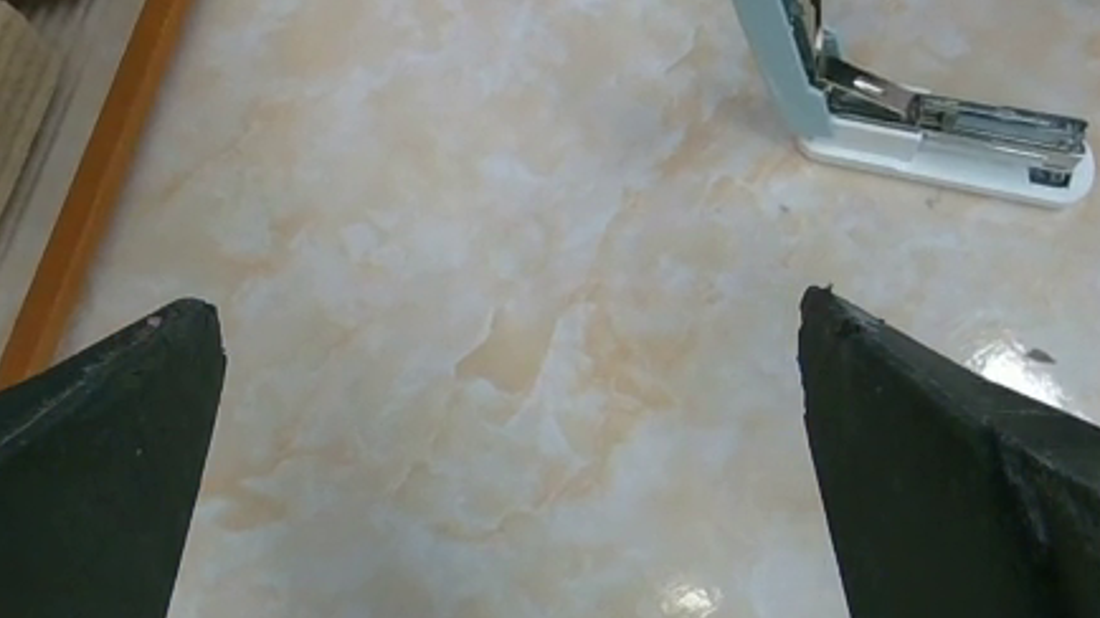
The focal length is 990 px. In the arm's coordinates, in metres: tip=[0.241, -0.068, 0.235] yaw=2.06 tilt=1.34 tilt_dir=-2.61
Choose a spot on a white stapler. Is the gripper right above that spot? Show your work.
White stapler: pixel (852, 117)
Spot straight below the gripper: (623, 529)
Error right in the picture ≈ 0.093 m
Error up in the picture ≈ 0.137 m
Picture right, in the arm's axes = (cos(yaw), sin(yaw)) = (cos(2.06), sin(2.06)) = (-0.470, 0.883)
Picture up, in the arm's axes = (-sin(yaw), cos(yaw)) = (-0.883, -0.470)
Move = error right * picture right + error up * picture up = 0.093 * (-0.470, 0.883) + 0.137 * (-0.883, -0.470) = (-0.165, 0.018) m
Target = tip + move = (0.241, -0.068) + (-0.165, 0.018) = (0.076, -0.050) m
Distance to move = sqrt((-0.165)^2 + 0.018^2) = 0.166 m
Lined up (within 0.02 m)? 0.166 >= 0.02, so no
